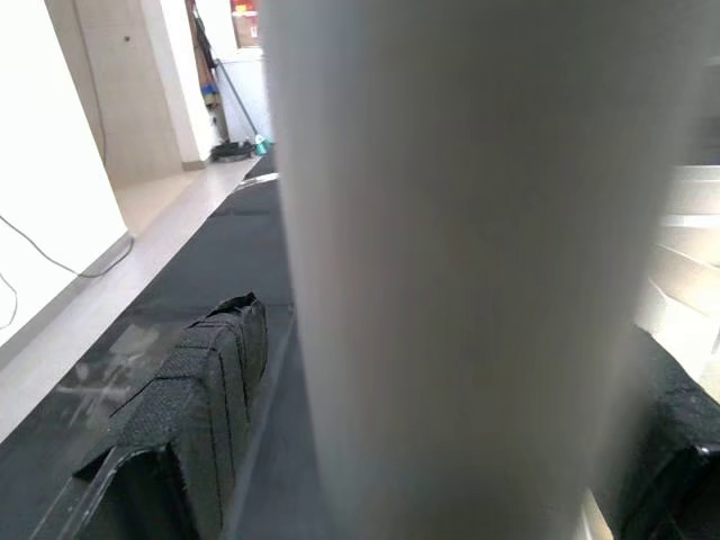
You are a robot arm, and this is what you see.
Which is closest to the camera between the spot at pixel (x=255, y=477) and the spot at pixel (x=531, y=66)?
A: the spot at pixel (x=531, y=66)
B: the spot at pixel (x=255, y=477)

A

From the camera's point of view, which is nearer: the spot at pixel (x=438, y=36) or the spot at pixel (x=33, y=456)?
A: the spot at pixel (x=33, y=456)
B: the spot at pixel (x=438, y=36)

B

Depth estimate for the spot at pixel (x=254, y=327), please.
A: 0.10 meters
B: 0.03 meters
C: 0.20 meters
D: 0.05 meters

A

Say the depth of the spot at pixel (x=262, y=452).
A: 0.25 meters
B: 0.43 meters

A

